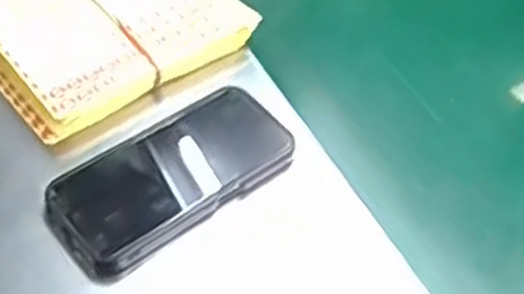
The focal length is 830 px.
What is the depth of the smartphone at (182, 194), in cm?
56.8
